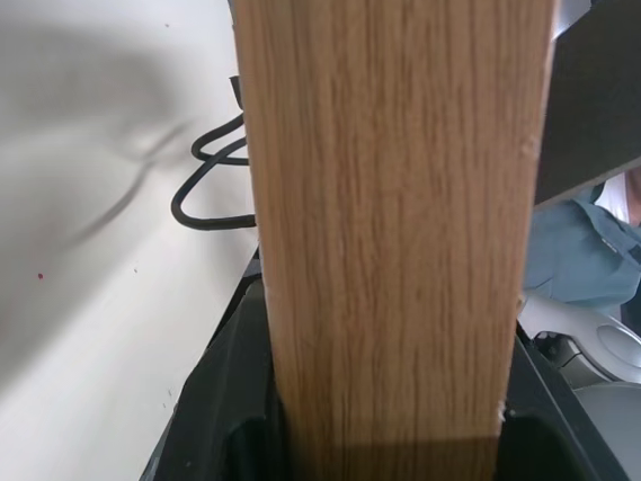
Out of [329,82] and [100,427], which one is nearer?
[329,82]

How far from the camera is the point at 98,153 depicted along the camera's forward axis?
0.296 meters

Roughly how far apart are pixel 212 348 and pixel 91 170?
0.260m

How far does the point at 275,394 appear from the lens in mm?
63

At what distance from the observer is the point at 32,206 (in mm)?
236

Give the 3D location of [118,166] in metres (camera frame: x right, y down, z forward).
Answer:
(-0.143, -0.053, 0.313)

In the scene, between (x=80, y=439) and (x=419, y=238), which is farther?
(x=80, y=439)

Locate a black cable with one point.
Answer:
(197, 177)

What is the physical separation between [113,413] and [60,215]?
11.8 centimetres

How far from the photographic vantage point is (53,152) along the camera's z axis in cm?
26.0

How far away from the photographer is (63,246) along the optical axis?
9.83 inches

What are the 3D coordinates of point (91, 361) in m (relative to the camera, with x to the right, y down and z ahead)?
(-0.129, 0.068, 0.248)

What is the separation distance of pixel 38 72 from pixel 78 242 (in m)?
0.106

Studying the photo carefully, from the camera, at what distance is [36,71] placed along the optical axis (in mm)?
261

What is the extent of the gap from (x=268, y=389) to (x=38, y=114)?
0.266 m

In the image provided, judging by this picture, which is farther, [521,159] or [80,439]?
[80,439]

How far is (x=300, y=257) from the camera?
5.6 centimetres

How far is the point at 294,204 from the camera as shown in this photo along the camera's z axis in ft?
0.182
